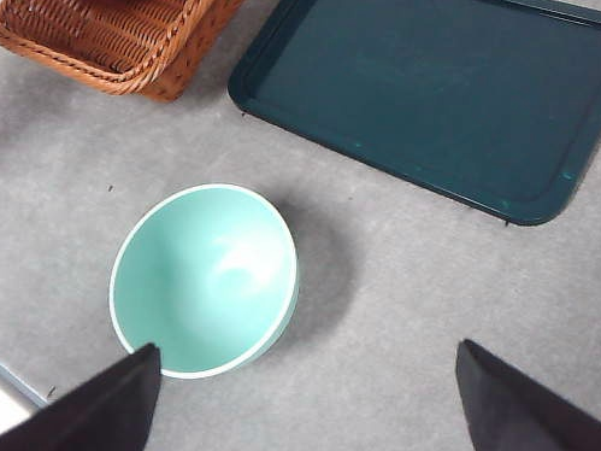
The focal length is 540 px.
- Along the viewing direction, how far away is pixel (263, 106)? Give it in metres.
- 0.424 metres.
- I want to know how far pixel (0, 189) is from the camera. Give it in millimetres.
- 477 millimetres.
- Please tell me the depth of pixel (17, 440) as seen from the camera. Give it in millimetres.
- 82 millimetres.
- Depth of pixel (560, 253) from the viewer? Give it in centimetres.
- 32.6 centimetres.
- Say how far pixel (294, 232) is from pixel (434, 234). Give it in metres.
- 0.097 metres.
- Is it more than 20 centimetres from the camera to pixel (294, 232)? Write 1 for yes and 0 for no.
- 1
